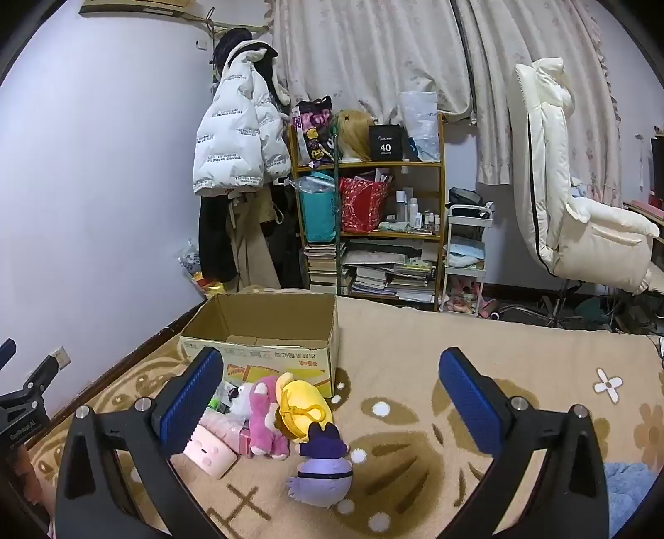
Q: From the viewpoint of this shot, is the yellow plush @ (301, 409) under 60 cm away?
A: yes
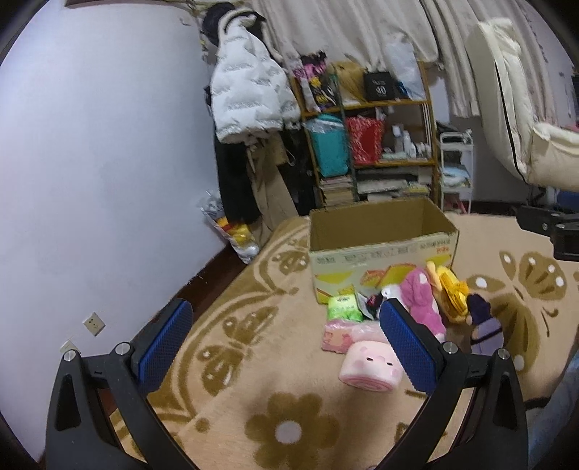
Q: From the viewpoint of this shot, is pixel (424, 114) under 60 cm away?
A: no
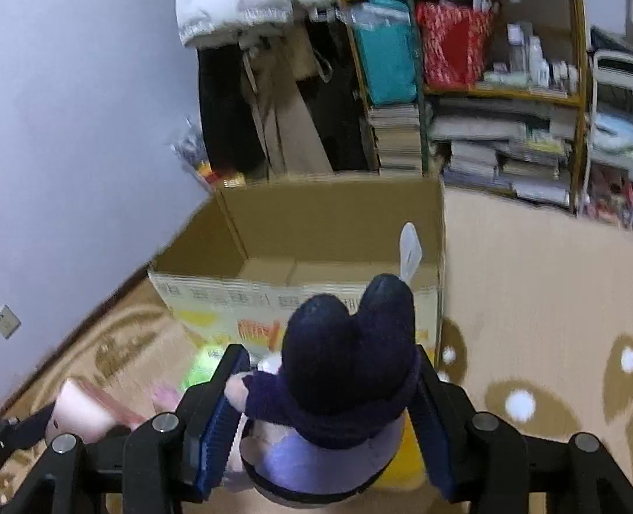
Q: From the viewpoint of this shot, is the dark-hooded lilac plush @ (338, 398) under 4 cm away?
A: no
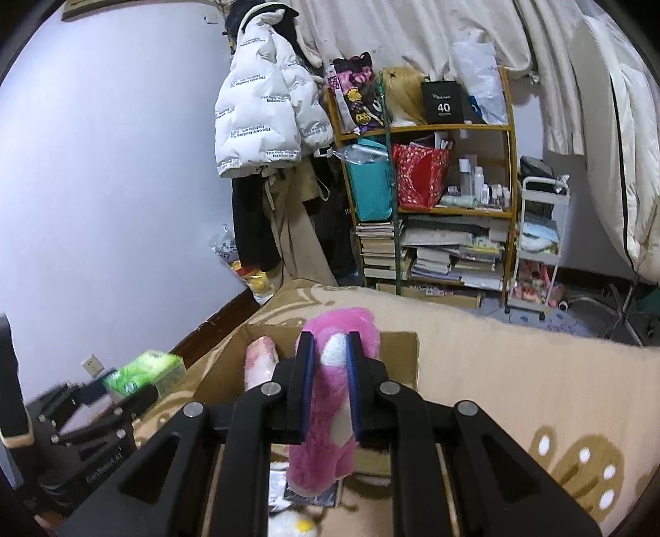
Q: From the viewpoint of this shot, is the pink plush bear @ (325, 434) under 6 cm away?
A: no
